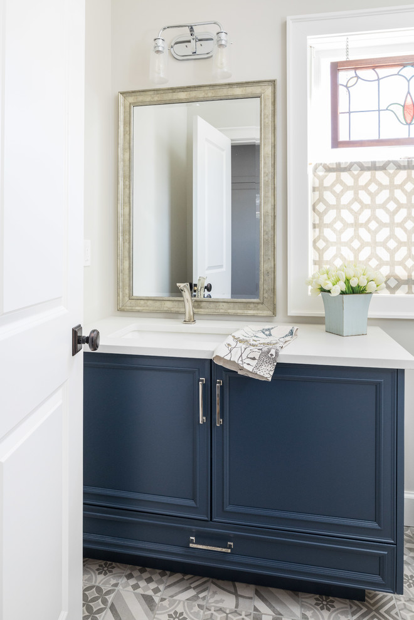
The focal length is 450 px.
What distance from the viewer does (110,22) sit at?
6.93 ft

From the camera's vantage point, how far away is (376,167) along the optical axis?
6.35 feet

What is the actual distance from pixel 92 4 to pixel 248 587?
2383 mm

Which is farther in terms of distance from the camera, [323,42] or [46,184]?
[323,42]

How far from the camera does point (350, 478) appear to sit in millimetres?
1416

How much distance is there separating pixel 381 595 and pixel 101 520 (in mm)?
1003

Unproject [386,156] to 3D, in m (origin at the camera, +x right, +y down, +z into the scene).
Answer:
(0.77, -0.66, 1.94)

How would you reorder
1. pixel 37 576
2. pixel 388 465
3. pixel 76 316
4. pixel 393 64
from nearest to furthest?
pixel 37 576, pixel 76 316, pixel 388 465, pixel 393 64

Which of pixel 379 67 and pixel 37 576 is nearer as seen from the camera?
pixel 37 576

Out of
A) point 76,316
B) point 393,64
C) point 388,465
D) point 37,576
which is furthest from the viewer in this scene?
point 393,64

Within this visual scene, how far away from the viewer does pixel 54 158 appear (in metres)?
0.96

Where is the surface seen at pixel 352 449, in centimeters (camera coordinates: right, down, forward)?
(45, 44, 141)

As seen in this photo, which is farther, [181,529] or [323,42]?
[323,42]

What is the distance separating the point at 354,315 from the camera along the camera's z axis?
169 cm

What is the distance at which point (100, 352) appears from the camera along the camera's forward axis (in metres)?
1.57

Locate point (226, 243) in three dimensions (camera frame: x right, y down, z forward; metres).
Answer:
(0.09, -0.30, 2.03)

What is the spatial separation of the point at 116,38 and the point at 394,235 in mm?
1561

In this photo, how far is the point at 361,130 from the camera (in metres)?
1.97

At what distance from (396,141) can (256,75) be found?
0.67 m

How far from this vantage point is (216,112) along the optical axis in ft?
6.59

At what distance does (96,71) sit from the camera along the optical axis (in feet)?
6.49

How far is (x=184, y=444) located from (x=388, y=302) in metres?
1.04

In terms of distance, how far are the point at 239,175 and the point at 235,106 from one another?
1.02 ft
